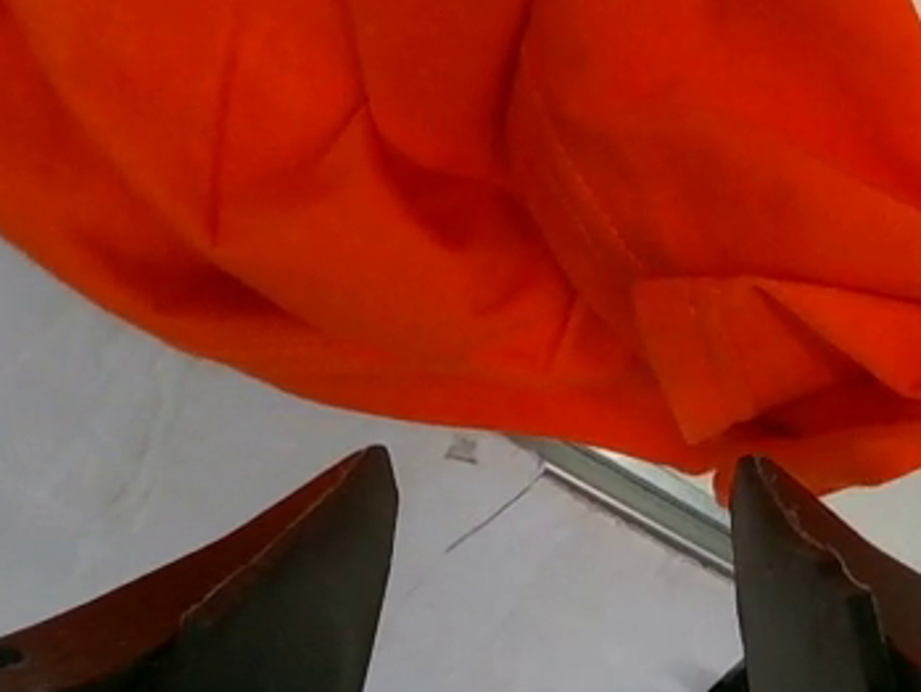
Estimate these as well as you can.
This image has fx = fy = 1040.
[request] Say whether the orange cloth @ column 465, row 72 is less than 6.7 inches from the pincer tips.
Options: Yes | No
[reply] Yes
